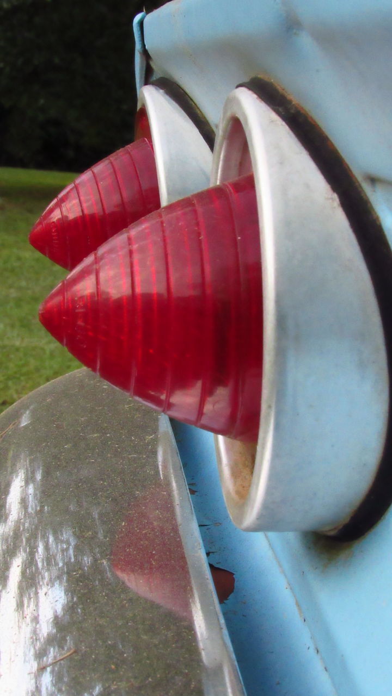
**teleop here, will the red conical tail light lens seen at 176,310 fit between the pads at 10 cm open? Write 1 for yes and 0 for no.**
1

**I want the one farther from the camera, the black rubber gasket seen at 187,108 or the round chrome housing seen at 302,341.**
black rubber gasket

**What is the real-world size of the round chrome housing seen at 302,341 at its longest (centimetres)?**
15.9

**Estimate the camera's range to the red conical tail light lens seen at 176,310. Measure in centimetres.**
41.8

